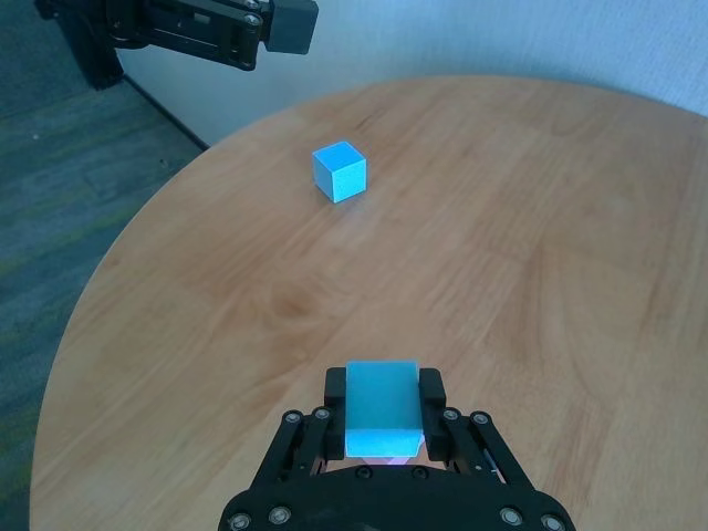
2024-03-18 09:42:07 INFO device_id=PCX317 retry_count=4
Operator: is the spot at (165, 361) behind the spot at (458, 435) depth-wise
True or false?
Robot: true
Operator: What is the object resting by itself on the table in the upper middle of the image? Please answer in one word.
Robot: Cube
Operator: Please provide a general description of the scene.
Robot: A black gripper at the bottom of the image holds a light blue block above a rounded wooden table. A blue cube rests on the table further away, and part of another black mechanical device is visible at the upper left. A pale wall and a dark floor appear in the background.
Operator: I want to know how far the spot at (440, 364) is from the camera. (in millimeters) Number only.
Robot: 249
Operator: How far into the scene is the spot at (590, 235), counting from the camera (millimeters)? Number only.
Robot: 313
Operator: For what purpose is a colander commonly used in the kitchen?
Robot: A colander is commonly used to drain water from foods such as pasta or washed vegetables.
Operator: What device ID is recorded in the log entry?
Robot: The device ID recorded in the log entry is PCX317.
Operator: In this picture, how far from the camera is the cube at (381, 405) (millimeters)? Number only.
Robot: 162
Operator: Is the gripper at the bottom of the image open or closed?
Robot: The gripper is closed around a light blue block.
